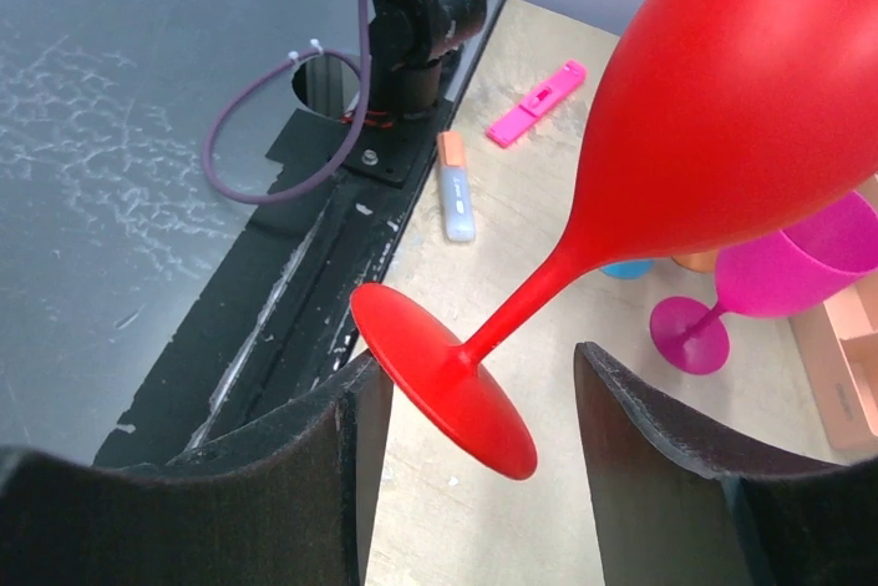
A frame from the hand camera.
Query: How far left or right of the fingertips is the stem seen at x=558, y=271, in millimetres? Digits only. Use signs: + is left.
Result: -21
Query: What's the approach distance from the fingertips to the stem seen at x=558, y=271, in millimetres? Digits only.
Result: 19
